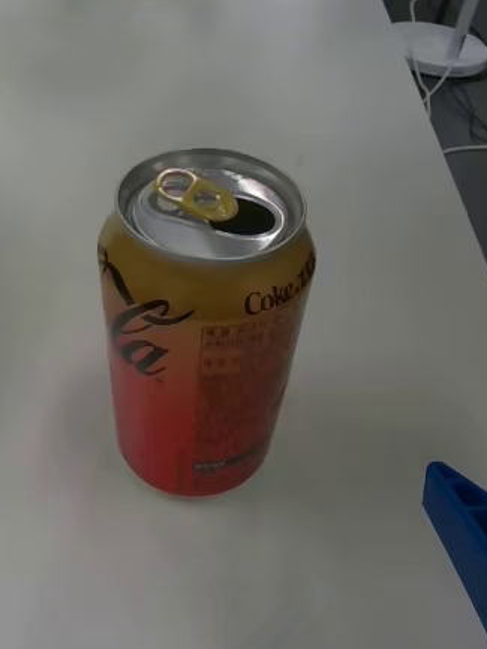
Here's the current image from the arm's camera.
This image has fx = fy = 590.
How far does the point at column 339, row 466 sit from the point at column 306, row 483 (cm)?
Roughly 1.7 centimeters.

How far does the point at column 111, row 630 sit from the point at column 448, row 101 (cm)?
Roughly 244.0 centimeters.

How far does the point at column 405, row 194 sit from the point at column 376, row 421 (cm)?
Roughly 19.3 centimeters.

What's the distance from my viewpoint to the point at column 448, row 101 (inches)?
Roughly 89.8 inches.

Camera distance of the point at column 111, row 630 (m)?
Roughly 0.200 meters.

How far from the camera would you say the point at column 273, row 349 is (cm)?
Roughly 18.0 centimeters.

